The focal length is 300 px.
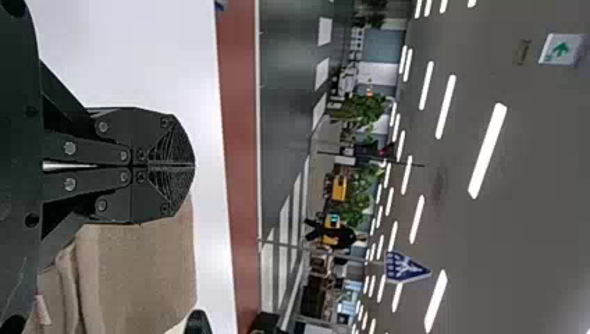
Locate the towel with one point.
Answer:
[139,272]

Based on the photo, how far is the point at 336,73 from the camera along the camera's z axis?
32.431 feet

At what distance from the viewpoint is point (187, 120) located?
43.6cm

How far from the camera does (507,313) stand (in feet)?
9.756

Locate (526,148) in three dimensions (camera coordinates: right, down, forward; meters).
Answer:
(2.316, -0.175, 2.985)

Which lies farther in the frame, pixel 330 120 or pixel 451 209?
pixel 330 120

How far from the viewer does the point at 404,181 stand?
936.1cm

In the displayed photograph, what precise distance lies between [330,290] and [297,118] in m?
7.202

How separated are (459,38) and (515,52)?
264.8 centimetres

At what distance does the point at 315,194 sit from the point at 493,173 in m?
5.279

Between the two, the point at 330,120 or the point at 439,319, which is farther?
the point at 330,120

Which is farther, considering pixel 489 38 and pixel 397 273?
pixel 489 38

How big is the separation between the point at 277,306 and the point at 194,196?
18.835ft

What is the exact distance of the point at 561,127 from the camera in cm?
251.5

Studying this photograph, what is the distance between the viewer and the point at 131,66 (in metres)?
0.316

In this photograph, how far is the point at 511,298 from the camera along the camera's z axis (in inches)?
115.50

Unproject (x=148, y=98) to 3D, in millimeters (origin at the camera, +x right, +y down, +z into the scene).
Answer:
(-171, -79, 348)

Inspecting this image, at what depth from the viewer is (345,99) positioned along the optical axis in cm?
946.9
